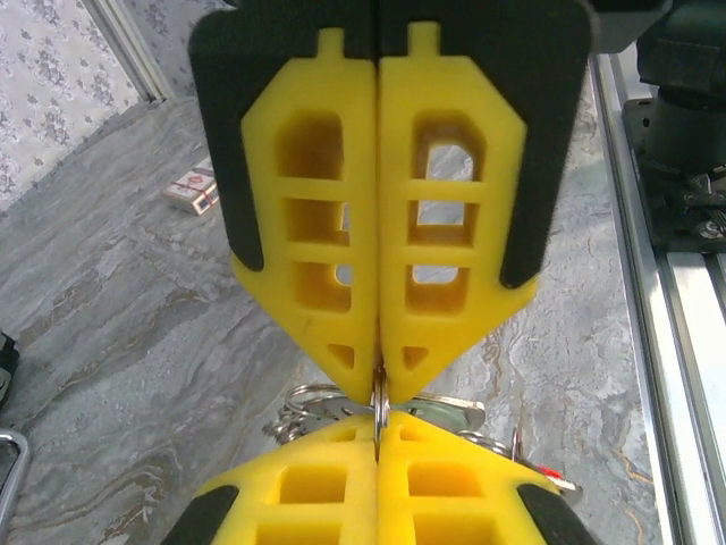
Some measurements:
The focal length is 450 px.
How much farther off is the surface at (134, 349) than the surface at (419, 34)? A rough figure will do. 309 millimetres, approximately.
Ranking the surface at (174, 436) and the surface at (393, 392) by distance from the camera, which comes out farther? That would be the surface at (174, 436).
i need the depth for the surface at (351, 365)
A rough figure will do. About 84 millimetres.
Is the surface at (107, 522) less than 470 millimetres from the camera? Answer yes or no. Yes
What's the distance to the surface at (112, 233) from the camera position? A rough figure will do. Approximately 491 millimetres.
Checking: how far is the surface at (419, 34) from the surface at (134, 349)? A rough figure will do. Roughly 379 millimetres in a straight line.
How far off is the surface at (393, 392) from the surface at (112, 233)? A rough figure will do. I get 503 millimetres.
